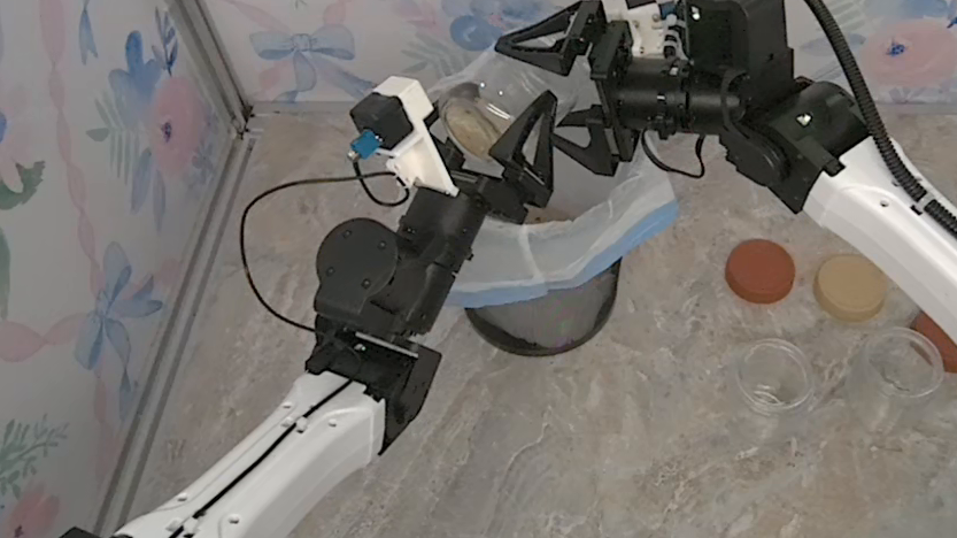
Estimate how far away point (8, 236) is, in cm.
78.1
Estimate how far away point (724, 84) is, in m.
0.595
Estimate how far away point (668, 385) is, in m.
0.968
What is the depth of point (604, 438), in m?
0.927
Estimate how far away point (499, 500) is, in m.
0.884
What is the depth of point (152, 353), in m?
1.042
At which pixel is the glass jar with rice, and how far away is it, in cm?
(768, 374), 95.9 cm
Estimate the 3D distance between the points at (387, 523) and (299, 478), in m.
0.392
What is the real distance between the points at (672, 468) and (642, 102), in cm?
44.4
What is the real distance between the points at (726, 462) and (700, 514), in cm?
6.4
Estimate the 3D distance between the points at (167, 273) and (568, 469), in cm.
58.7
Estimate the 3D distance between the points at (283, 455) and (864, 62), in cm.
96.0
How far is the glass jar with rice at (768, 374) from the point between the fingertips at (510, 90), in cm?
46.6
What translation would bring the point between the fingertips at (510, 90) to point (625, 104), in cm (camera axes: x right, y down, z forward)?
9.2, 1.6, -4.0
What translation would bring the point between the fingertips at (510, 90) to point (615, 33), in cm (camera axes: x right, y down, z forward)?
8.4, -3.7, -4.4
